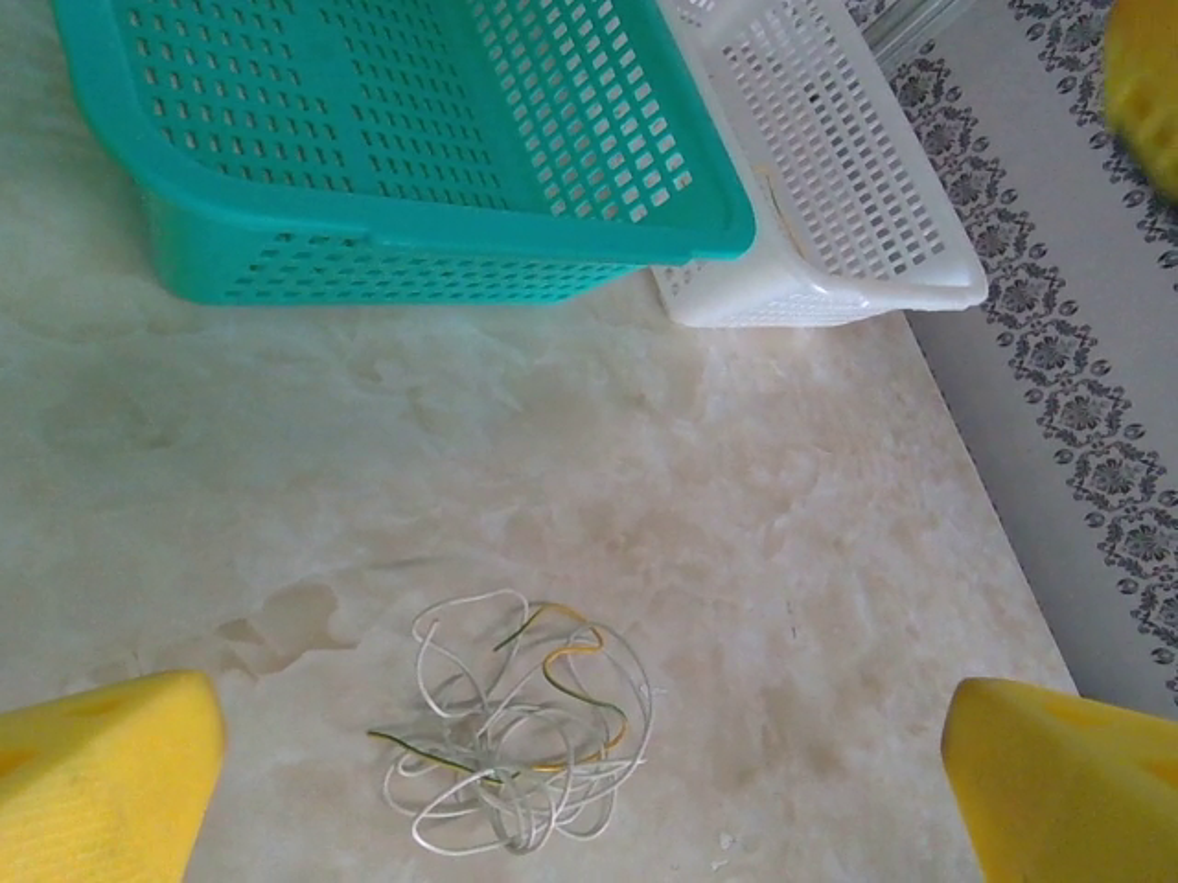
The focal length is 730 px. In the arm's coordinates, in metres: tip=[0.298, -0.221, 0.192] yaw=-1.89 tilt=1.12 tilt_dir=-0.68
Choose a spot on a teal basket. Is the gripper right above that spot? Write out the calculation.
Teal basket: at (324, 151)
Where the gripper would land: (226, 803)
Error right in the picture ≈ -0.028 m (measured in the arm's xy plane; from this camera angle, the point appears right of the landing spot)
Error up in the picture ≈ 0.268 m
Picture right, in the arm's axes = (cos(yaw), sin(yaw)) = (cos(-1.89), sin(-1.89)) = (-0.314, -0.949)
Picture up, in the arm's axes = (-sin(yaw), cos(yaw)) = (0.949, -0.314)
Move = error right * picture right + error up * picture up = -0.028 * (-0.314, -0.949) + 0.268 * (0.949, -0.314) = (0.263, -0.058) m
New position = tip + move = (0.298, -0.221) + (0.263, -0.058) = (0.561, -0.279) m
Distance to move = sqrt(0.263^2 + (-0.058)^2) = 0.269 m
Lined up (within 0.02 m)? 0.269 >= 0.02, so no
